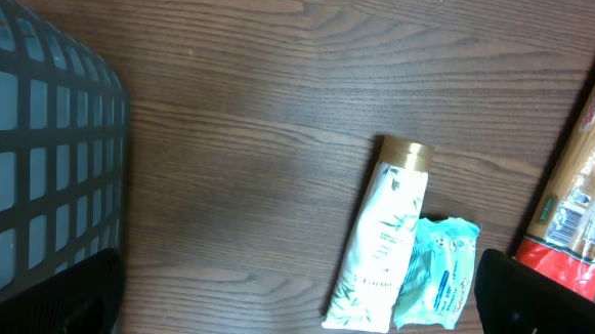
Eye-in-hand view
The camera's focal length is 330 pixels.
In tool terms, how much left/right and up/down until the tool tip points at the packet at (433,294) (metres)?
Answer: 0.138 m right, 0.202 m down.
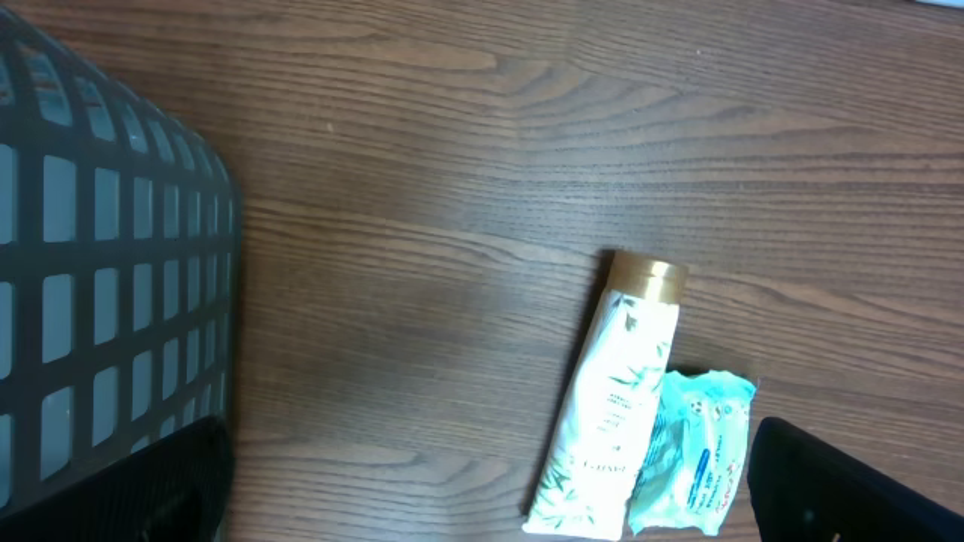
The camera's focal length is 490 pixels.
In tool terms, how much left/right and up/down until the tool tip points at the mint-green packet at (684,494) (metres)?
Answer: 0.137 m right, 0.209 m down.
